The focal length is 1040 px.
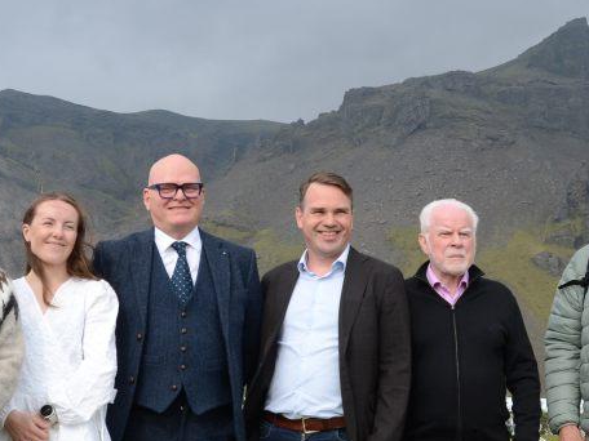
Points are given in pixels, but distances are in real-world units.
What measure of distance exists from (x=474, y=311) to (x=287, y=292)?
978 millimetres

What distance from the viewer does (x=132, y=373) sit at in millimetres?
4944

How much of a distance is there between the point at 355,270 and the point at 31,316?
163 cm

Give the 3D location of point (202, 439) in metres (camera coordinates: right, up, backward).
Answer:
(-0.45, -1.07, -4.99)

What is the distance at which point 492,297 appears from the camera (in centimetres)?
553

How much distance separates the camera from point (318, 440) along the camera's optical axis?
5100 millimetres

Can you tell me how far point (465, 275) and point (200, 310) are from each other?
1.41m

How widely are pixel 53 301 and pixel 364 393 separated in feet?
5.19

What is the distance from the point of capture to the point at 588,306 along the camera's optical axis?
18.0 ft

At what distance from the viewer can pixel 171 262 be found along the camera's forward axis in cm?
517

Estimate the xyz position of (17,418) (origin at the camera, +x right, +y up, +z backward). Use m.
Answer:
(-1.25, -0.90, -4.59)

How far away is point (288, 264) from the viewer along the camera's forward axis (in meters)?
5.30

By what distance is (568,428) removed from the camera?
542 centimetres

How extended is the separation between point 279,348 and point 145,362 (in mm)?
701

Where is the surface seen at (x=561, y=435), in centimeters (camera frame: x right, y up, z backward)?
(139, -112, -544)

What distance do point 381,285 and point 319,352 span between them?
456 mm

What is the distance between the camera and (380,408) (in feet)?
16.8

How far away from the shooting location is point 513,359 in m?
5.42
